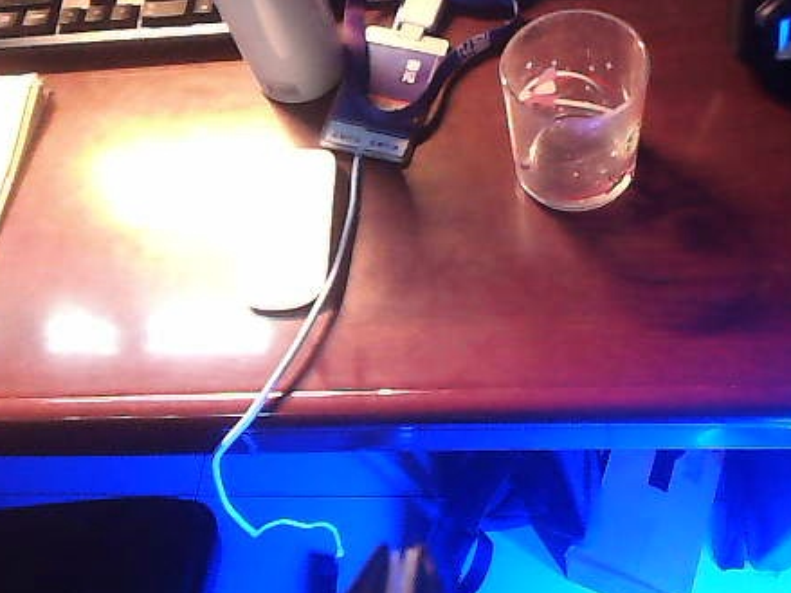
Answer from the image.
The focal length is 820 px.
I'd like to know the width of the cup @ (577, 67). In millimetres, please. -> 71 mm
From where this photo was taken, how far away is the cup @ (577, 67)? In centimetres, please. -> 47.1 cm
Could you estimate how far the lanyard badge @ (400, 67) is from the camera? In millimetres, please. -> 556 mm
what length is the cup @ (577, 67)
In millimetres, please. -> 115 mm
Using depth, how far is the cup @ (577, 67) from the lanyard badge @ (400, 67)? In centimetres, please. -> 14.0 cm
